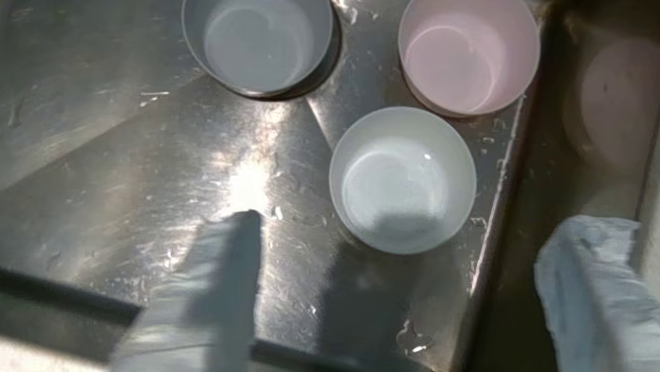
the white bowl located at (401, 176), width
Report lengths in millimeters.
approx. 129 millimeters

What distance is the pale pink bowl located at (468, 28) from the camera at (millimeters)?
approx. 569 millimeters

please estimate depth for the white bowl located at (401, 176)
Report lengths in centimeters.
approx. 55.3 centimeters

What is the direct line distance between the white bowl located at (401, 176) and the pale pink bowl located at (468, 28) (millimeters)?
approx. 156 millimeters

